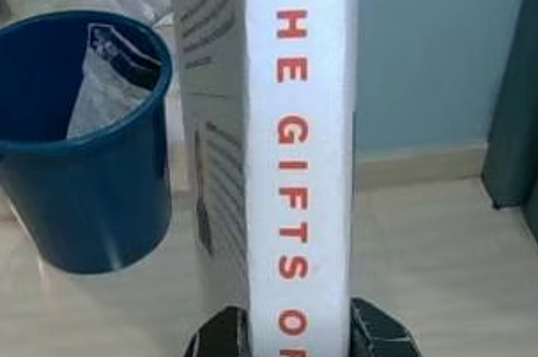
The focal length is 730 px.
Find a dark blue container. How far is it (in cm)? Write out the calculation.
Position in the image: (89, 195)
Endpoints: (16, 24), (161, 235)
Size in pixels = √((161 − 16)² + (235 − 24)²) = 256 px
Real size ≈ 34.4 cm
Distance from the camera = focal length × real size / size in pixels = 730 × 34.4 / 256 = 98.1 cm
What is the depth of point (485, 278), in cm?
99.6
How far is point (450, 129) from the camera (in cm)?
104.1
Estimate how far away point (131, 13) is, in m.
1.111
